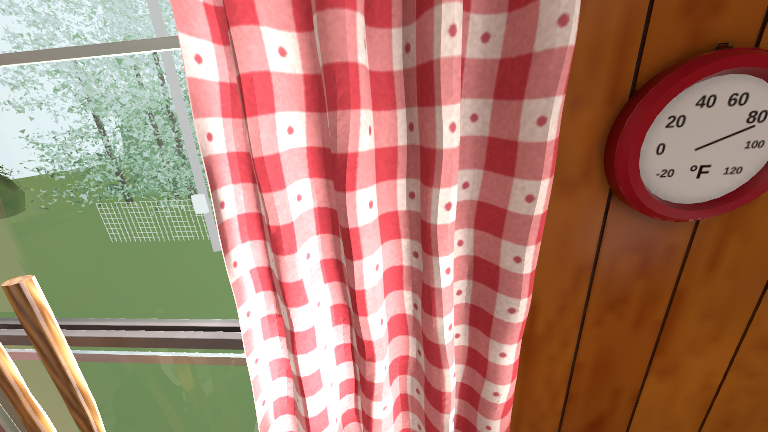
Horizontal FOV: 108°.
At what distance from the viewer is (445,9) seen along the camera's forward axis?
0.863 feet

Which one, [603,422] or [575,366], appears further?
[603,422]

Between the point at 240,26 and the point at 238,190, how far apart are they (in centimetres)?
20.4

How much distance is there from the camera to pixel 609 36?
1.156 ft

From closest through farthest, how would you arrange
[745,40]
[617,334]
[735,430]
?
[745,40], [617,334], [735,430]

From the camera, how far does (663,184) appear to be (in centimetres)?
38.2

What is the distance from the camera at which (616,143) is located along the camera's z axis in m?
0.372

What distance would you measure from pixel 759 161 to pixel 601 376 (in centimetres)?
41.6

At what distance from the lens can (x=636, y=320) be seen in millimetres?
487

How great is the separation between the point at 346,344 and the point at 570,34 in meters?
0.536

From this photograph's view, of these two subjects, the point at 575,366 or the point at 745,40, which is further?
the point at 575,366

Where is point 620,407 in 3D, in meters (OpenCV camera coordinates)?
(0.465, 0.376, 0.556)

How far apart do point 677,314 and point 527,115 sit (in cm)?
46.7

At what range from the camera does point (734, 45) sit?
1.131 ft

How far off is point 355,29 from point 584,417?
0.790 metres

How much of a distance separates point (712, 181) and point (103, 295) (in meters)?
6.449

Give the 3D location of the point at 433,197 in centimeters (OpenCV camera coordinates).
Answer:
(5.7, -2.1, 32.6)

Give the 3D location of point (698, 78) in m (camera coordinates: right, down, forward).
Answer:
(0.364, -0.159, 0.328)

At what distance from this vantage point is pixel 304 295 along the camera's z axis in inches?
16.39

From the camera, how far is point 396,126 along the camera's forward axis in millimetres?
369

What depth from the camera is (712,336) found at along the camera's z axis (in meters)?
0.485

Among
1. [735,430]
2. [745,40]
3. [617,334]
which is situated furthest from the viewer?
[735,430]

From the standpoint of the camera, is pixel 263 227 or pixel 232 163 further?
pixel 263 227
